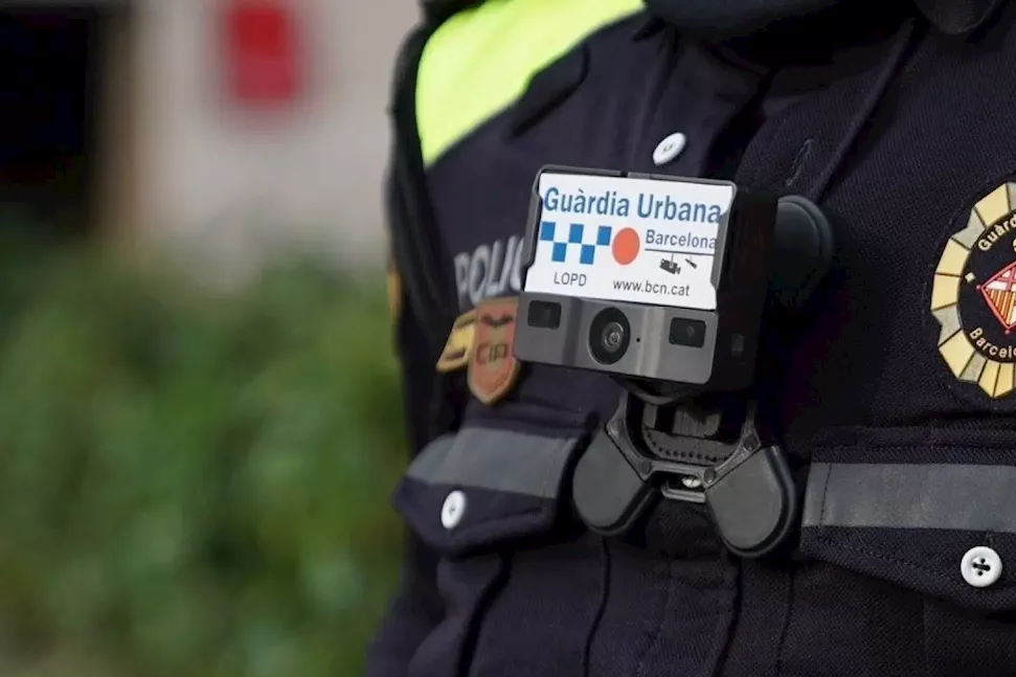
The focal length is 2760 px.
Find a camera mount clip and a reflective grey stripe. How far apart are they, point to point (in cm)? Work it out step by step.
Camera mount clip: at (703, 479), depth ≈ 95.5 cm
Reflective grey stripe: at (1005, 503), depth ≈ 90.2 cm
Difference in the image plane ≈ 9.8 cm
Depth difference = 95.5 - 90.2 = 5.3 cm
Distance = sqrt(difference in the image plane^2 + depth difference^2) = sqrt(9.8^2 + 5.3^2) = 11.1 cm
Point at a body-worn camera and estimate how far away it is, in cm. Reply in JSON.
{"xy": [671, 334], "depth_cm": 91.9}
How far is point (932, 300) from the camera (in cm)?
93.0
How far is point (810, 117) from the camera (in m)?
0.98
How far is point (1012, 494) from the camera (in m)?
0.90
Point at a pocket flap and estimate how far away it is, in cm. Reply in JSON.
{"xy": [1008, 522], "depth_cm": 90.1}
